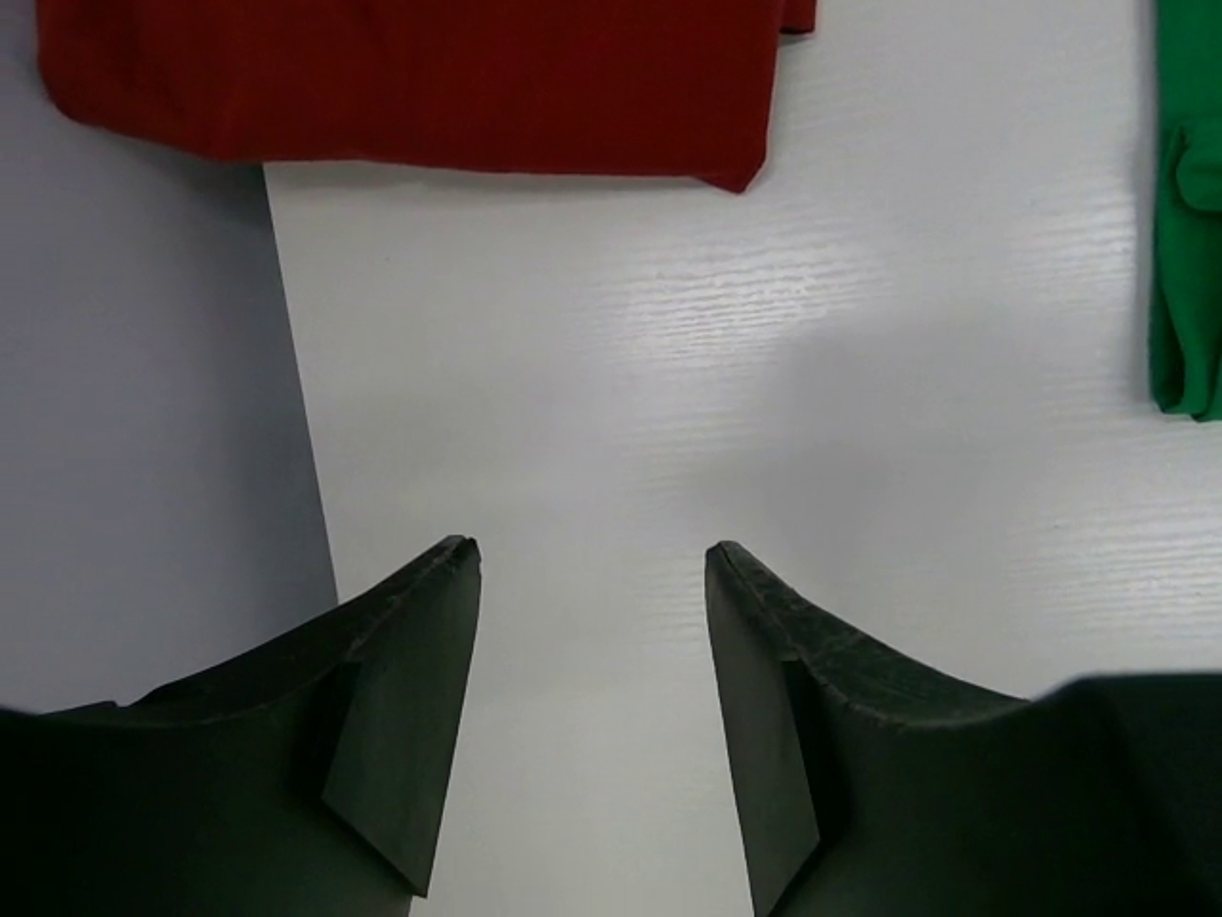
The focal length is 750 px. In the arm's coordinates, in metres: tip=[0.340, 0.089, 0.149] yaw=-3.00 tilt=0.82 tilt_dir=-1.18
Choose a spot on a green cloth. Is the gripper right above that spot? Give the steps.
Green cloth: pixel (1186, 314)
Spot straight below the gripper: (694, 475)
Error right in the image ≈ 0.153 m
Error up in the image ≈ 0.054 m
Image right, in the arm's axes = (cos(yaw), sin(yaw)) = (cos(-3.00), sin(-3.00)) = (-0.990, -0.141)
Image up, in the arm's axes = (-sin(yaw), cos(yaw)) = (0.141, -0.990)
Move = error right × image right + error up × image up = 0.153 × (-0.990, -0.141) + 0.054 × (0.141, -0.990) = (-0.144, -0.075) m
Target = tip + move = (0.340, 0.089) + (-0.144, -0.075) = (0.196, 0.014) m
Distance to move = √((-0.144)² + (-0.075)²) = 0.162 m
Lined up (within 0.02 m)? 0.162 ≥ 0.02, so no
